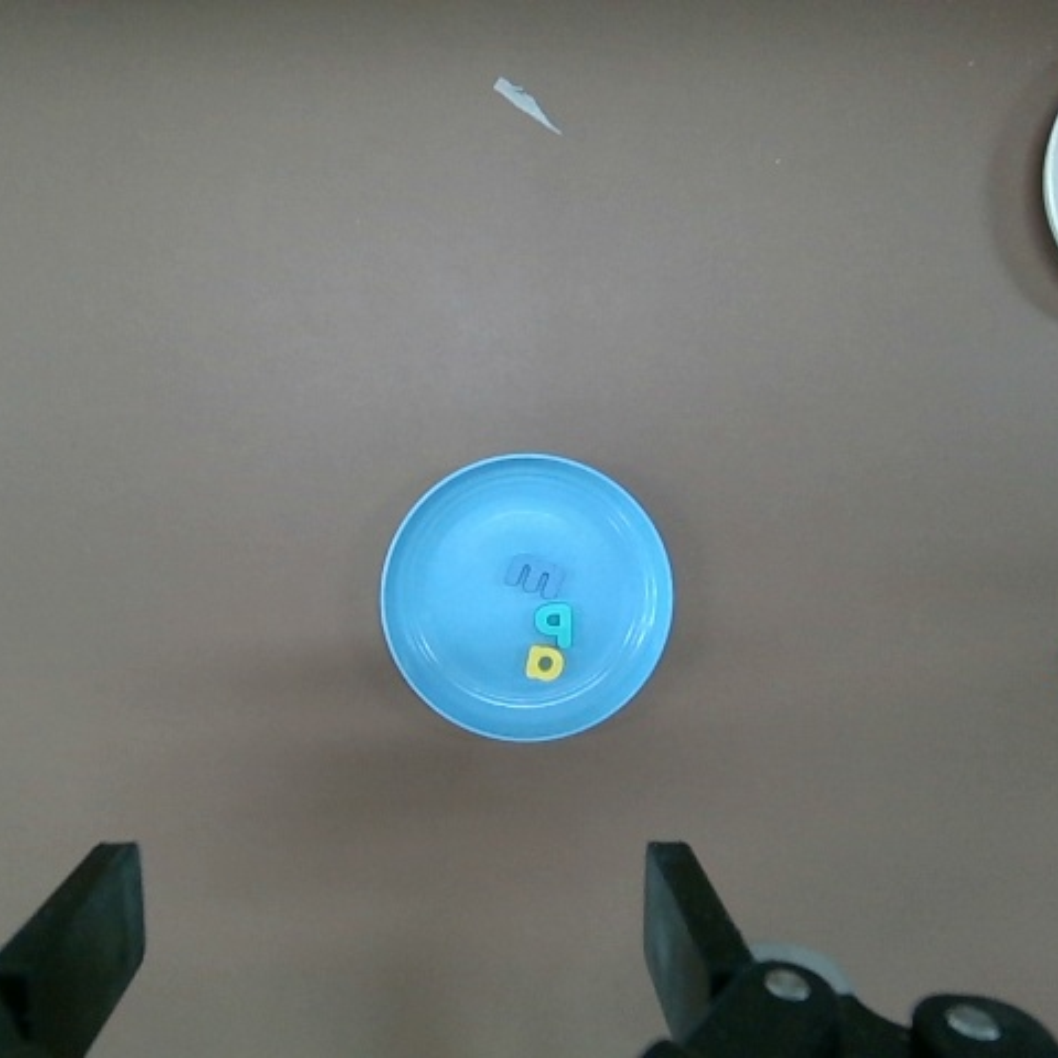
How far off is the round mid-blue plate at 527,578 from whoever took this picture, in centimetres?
59.3
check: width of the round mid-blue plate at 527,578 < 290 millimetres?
Yes
